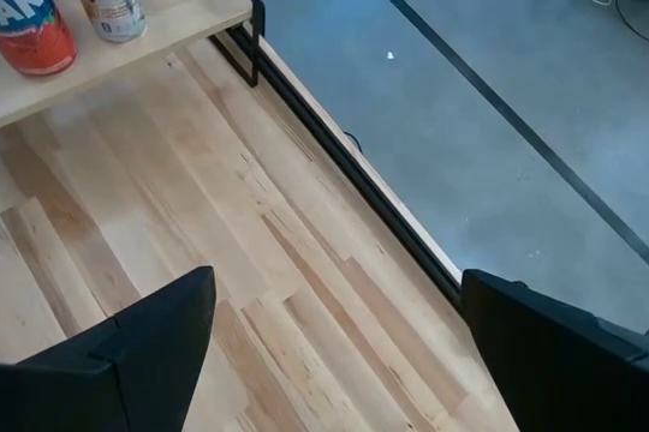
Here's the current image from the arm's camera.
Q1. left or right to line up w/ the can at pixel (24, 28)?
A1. left

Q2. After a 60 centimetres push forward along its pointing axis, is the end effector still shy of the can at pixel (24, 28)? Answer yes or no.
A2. no

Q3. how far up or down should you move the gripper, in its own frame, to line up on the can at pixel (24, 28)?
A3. up: 9.2 centimetres

